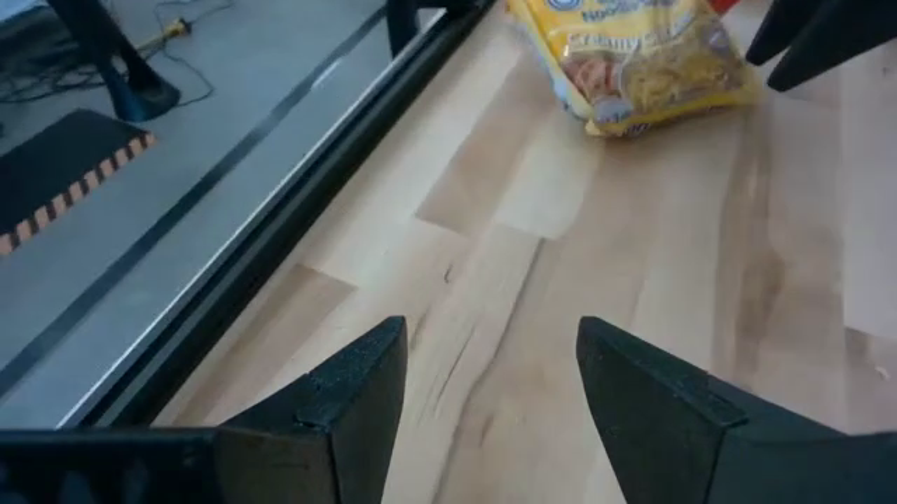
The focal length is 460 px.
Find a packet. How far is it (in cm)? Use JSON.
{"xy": [642, 60], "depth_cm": 27.1}
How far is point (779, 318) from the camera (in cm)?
21.2
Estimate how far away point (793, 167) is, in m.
0.267
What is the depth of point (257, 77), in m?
2.012
